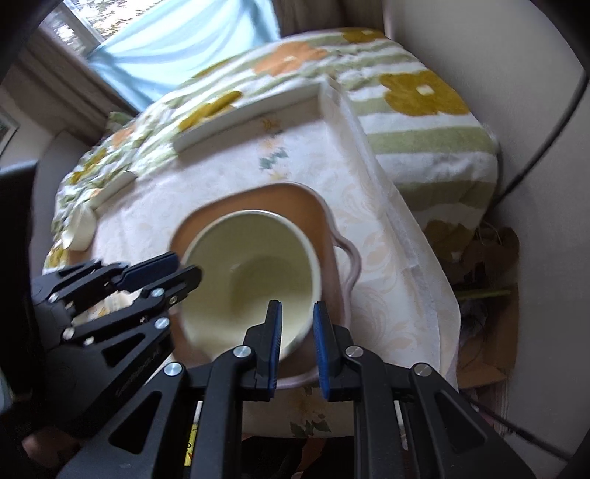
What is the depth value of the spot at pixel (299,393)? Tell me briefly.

The spot at pixel (299,393) lies at roughly 179 mm from the camera.

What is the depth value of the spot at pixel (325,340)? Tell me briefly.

The spot at pixel (325,340) lies at roughly 82 mm from the camera.

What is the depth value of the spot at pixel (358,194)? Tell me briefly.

The spot at pixel (358,194) lies at roughly 226 mm from the camera.

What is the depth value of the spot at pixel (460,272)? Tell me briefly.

The spot at pixel (460,272) lies at roughly 626 mm from the camera.

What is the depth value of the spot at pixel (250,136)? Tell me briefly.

The spot at pixel (250,136) lies at roughly 300 mm from the camera.

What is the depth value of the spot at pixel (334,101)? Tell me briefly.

The spot at pixel (334,101) lies at roughly 230 mm from the camera.

